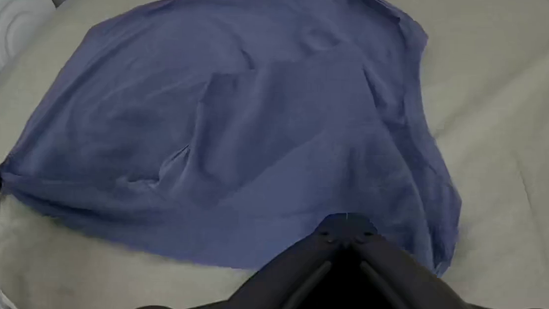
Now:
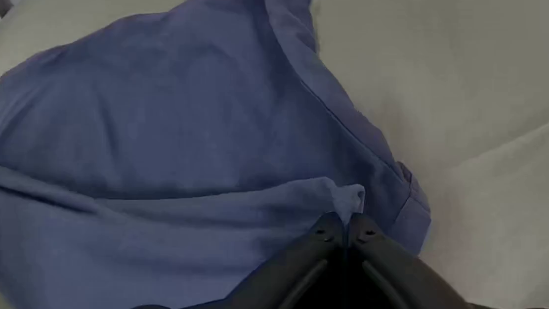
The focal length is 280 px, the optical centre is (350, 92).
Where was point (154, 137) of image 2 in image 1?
[277, 23]
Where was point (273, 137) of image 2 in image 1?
[349, 16]
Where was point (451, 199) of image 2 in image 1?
[438, 39]
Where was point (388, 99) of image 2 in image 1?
[405, 8]
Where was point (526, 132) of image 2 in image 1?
[479, 21]
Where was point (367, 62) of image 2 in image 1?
out of view
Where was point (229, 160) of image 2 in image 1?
[326, 26]
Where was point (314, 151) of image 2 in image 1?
[371, 19]
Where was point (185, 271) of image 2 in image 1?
[303, 65]
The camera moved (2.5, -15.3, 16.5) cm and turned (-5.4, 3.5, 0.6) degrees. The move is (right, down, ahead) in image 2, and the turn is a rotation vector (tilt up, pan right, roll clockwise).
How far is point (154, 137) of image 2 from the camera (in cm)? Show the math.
Same point in image 1: (277, 23)
Lens distortion: too large to triangulate
Estimated depth ~ 17.0 cm
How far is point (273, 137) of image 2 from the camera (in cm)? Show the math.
Same point in image 1: (349, 16)
Lens distortion: small
Corrected for the turn = (349, 16) rotated by (5.4, -3.5, -0.6) degrees = (331, -13)
Shift in y = -13 - 137 = -150 px
Pixels from centre = -13 - 92 = -105 px
Depth = (focal length * move down - pixels from centre * move ahead) / shift = (280 * (-15.3) - (-105) * 16.5) / (-150) = (-4284 - (-1732.5)) / (-150) = -2551.5 / (-150) = 17.0 cm
